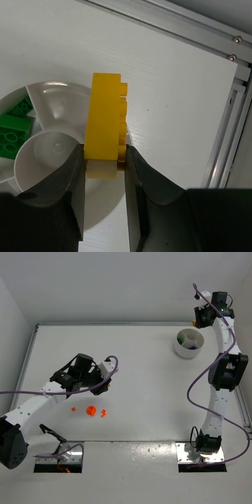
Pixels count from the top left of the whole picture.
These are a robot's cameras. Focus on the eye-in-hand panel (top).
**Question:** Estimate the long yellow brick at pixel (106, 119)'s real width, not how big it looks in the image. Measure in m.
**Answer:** Roughly 0.024 metres.

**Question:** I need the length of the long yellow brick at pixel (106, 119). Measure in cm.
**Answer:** It's about 6.8 centimetres long.

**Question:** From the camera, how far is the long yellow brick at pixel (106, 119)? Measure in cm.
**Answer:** The camera is 14.0 centimetres from the long yellow brick at pixel (106, 119).

